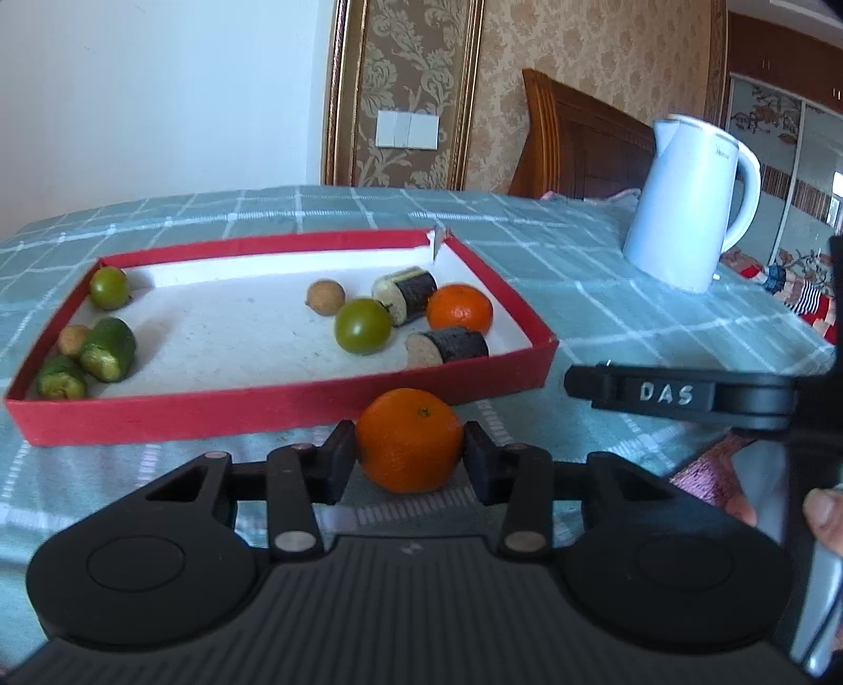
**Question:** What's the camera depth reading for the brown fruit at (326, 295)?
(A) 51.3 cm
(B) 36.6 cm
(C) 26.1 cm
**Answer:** (C)

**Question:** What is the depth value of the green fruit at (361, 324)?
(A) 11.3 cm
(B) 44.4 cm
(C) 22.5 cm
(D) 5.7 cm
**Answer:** (C)

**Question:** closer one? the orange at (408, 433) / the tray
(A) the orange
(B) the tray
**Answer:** (A)

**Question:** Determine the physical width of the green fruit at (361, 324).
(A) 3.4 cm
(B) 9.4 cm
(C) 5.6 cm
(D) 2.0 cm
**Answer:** (A)

